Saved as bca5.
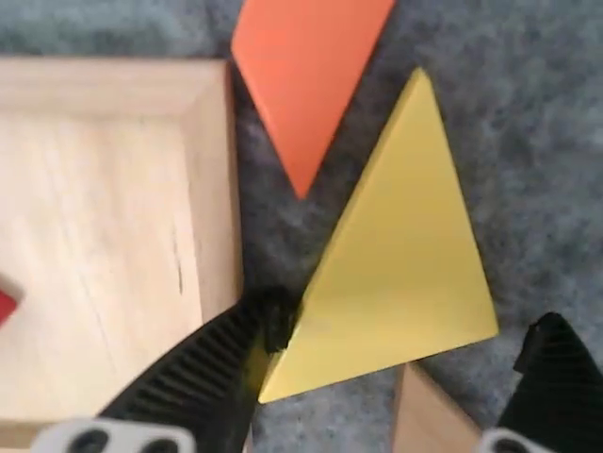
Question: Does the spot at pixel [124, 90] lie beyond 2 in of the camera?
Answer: Yes

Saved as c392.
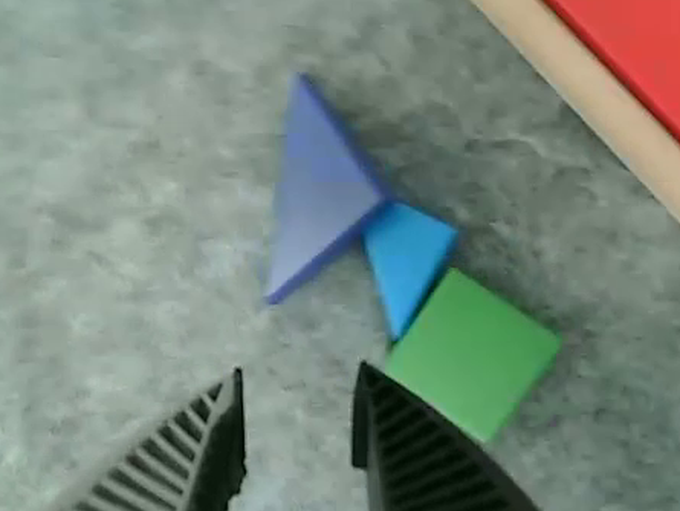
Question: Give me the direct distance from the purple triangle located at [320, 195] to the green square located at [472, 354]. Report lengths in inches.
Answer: 2.4 in

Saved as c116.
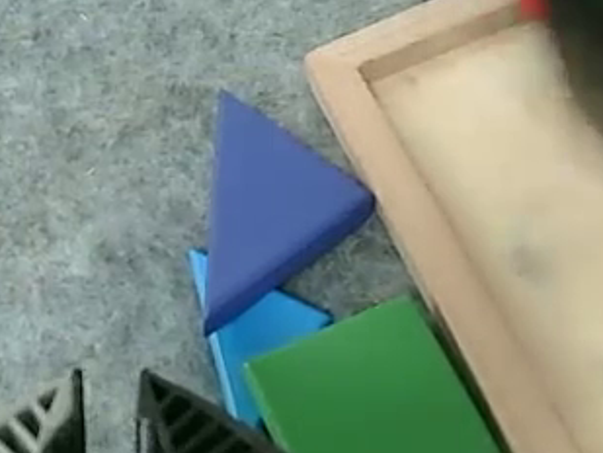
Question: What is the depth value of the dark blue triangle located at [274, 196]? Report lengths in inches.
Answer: 7.6 in

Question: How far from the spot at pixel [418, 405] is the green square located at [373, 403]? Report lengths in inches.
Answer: 0.3 in

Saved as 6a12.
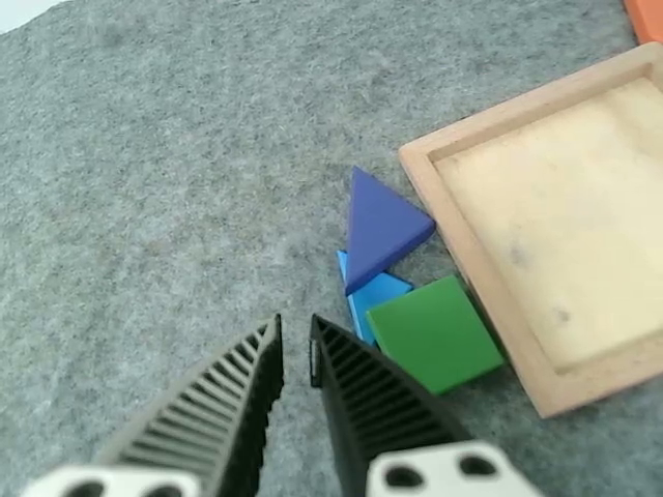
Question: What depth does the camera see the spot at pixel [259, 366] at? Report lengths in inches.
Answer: 4.2 in

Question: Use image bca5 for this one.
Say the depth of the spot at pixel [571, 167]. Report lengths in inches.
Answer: 4.0 in

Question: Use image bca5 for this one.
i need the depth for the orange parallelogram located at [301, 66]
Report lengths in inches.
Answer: 3.5 in

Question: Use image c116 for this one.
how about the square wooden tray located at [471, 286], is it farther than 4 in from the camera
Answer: Yes

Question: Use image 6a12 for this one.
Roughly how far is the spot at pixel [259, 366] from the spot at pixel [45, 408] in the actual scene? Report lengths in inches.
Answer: 5.6 in

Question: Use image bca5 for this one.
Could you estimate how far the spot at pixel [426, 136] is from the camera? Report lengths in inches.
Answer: 3.6 in

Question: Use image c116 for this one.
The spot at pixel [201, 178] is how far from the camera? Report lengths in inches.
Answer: 8.2 in

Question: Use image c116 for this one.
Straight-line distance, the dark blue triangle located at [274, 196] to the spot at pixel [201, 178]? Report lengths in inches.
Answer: 0.9 in

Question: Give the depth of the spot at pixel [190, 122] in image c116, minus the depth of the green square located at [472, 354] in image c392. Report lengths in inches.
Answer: 1.2 in

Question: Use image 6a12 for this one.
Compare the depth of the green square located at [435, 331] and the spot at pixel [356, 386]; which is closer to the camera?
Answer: The spot at pixel [356, 386]

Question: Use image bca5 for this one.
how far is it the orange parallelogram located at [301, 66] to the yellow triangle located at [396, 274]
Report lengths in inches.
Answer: 2.1 in

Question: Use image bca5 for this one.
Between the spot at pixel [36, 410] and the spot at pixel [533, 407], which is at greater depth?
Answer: The spot at pixel [36, 410]

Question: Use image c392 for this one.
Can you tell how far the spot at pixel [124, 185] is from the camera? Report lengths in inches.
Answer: 8.7 in

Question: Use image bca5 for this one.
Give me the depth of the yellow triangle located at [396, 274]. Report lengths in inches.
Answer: 4.2 in

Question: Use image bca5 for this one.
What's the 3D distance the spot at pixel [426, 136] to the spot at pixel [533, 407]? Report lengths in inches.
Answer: 2.3 in

